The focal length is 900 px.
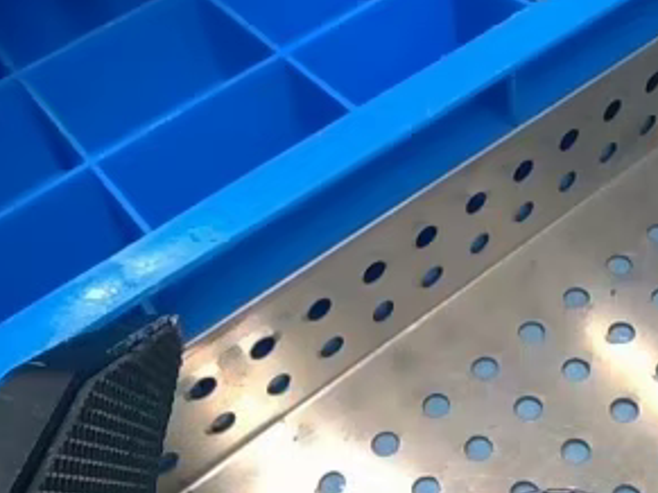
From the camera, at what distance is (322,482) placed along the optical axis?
20.7 cm

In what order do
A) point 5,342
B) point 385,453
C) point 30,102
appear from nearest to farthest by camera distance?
point 5,342, point 385,453, point 30,102

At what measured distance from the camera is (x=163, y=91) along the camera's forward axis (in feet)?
0.943

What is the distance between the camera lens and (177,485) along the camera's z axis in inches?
8.28

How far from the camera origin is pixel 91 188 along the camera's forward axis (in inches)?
9.12

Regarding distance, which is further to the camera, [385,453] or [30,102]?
[30,102]

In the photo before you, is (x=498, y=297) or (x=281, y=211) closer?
(x=281, y=211)

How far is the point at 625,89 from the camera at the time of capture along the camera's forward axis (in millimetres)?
229

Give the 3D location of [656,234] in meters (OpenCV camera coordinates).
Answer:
(0.089, -0.004, 0.237)

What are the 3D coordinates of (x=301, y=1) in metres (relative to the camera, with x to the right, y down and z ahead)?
(-0.009, -0.083, 0.302)

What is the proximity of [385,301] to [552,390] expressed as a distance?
4.5 cm

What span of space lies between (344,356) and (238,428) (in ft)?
0.102

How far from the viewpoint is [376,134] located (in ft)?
0.638

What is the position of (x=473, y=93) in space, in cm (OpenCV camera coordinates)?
(3.2, -3.4, 19.9)

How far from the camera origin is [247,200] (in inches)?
7.40

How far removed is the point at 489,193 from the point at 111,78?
0.126 metres

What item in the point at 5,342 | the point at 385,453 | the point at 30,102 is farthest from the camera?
the point at 30,102

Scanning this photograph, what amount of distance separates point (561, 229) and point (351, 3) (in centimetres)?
12.1

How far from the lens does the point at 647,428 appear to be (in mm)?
200

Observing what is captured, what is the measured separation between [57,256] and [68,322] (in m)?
0.065

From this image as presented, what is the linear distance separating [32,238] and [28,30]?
0.334 ft

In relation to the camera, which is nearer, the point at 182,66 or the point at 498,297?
the point at 498,297

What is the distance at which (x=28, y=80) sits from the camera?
0.853 feet
